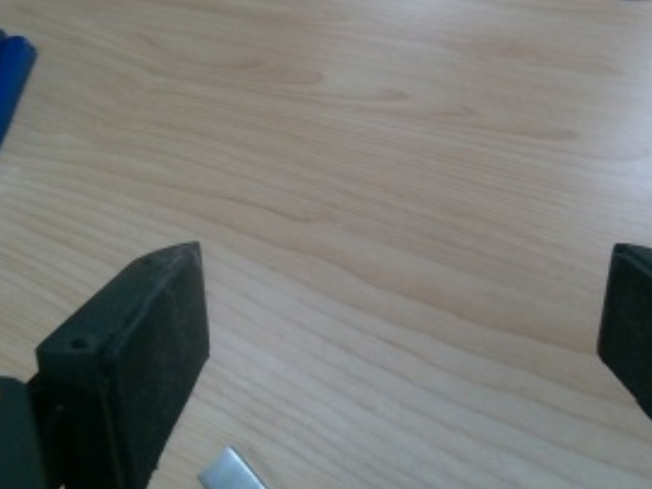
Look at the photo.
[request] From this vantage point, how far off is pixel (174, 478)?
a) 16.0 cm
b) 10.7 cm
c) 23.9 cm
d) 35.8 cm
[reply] a
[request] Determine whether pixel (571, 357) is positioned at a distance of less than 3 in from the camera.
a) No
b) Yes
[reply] a
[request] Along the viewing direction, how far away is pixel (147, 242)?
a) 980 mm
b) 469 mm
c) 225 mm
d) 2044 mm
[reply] c
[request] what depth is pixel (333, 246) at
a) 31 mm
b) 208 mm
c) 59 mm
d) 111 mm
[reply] b
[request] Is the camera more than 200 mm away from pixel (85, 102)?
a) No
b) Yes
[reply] b
